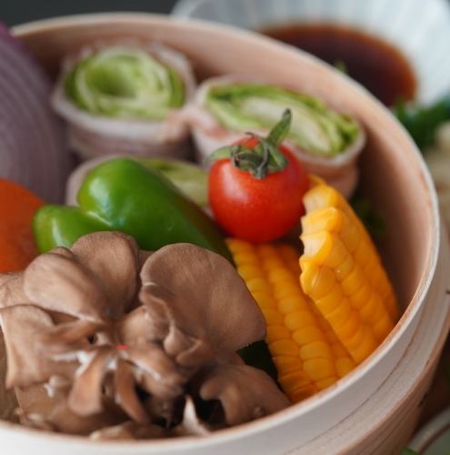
Question: How far does the camera sit from the corn on the cob at pixel (345, 273) (m)?
Answer: 0.319

Question: Depth estimate for the brown mushroom cap at pixel (200, 301), please. I need it in m.
Answer: 0.297

Question: Checking: how far is the cherry tomato at pixel (257, 197) from my camera right now (m)?
Answer: 0.340

Question: Between the cherry tomato at pixel (257, 197) and the corn on the cob at pixel (345, 273), how far is it (m)?
Answer: 0.038

Question: Pick the farther one: the ham wrapped roll at pixel (264, 110) or the green vegetable at pixel (128, 211).
Answer: ham wrapped roll

Question: Along the viewing direction, how far away is the point at (404, 207) (m)?
Answer: 0.377

Question: Please report the distance between the lens and the point at (172, 155). I need it in m.
Answer: 0.414

